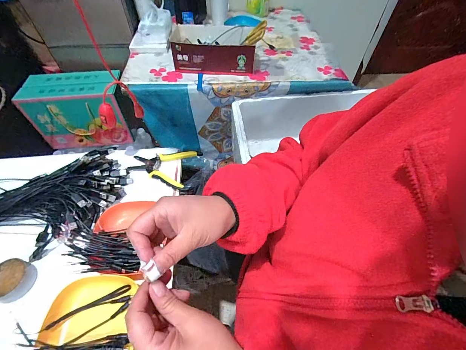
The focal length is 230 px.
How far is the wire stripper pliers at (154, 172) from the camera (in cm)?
55.1
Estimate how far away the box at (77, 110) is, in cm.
92.3
